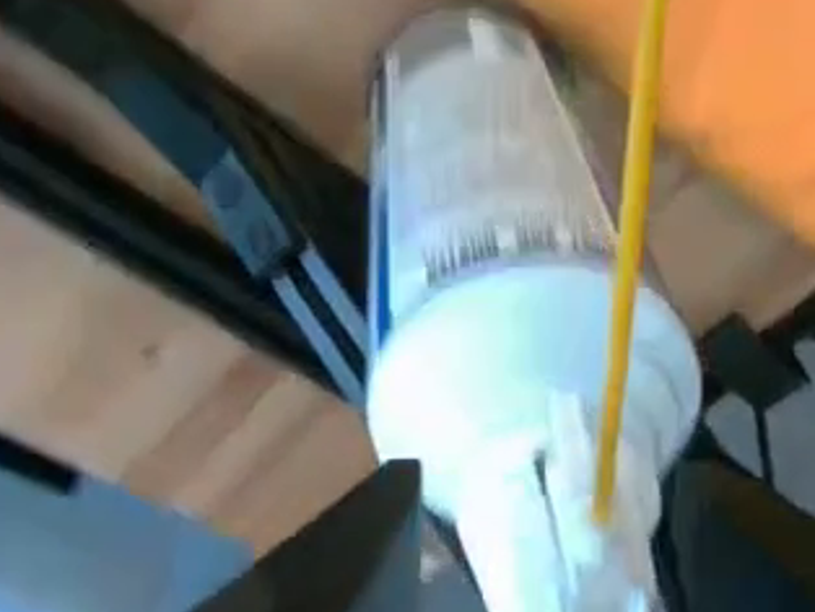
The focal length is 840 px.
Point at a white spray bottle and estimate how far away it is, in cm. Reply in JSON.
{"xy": [515, 366], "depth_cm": 15.2}
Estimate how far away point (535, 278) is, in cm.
16.0
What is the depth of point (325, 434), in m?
0.393
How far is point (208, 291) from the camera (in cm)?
32.7
